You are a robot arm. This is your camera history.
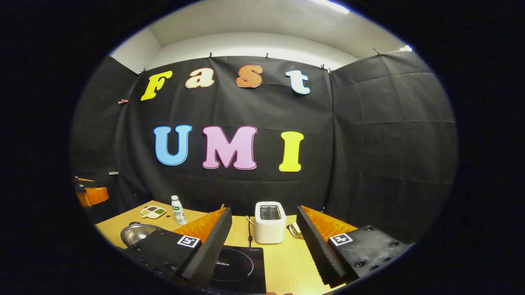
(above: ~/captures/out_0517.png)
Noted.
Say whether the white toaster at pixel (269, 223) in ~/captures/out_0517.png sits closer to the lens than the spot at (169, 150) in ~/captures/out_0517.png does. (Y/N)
Y.
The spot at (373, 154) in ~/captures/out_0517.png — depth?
Approx. 62.2 cm.
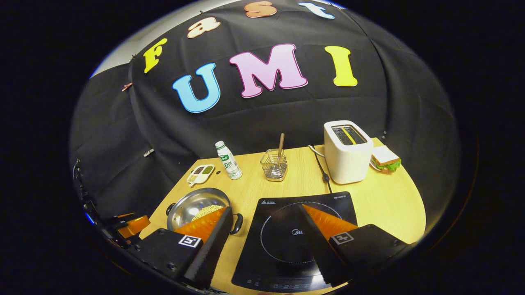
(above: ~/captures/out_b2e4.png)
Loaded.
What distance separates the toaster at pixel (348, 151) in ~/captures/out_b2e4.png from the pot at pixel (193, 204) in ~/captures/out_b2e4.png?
Approx. 57.7 cm.
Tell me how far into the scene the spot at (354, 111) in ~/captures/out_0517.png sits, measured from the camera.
Approx. 79.3 cm.
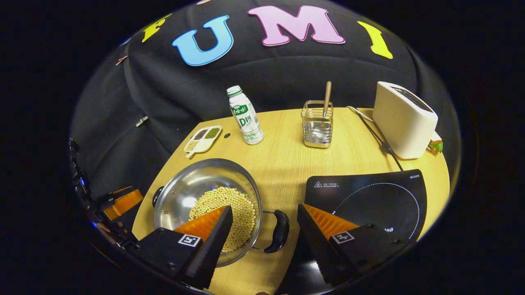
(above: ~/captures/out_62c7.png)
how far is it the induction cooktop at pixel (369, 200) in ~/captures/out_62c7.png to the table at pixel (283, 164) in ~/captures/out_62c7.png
Approx. 21.8 cm.
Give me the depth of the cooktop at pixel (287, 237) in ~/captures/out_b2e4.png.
Approx. 23.6 cm.
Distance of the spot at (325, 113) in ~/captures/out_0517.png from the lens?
Approx. 95.7 cm.
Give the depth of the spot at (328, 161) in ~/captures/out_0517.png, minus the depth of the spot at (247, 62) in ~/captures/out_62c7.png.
46.5 cm.
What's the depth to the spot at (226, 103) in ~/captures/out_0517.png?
Approx. 83.2 cm.
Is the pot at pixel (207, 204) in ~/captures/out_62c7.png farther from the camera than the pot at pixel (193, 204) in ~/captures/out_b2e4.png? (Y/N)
N.
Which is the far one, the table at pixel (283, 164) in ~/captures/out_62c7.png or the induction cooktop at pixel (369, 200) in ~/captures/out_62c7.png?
The table.
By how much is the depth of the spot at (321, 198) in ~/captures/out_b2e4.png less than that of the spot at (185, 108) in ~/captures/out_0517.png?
47.6 cm.
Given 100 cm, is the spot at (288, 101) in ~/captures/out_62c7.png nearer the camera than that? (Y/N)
Y.
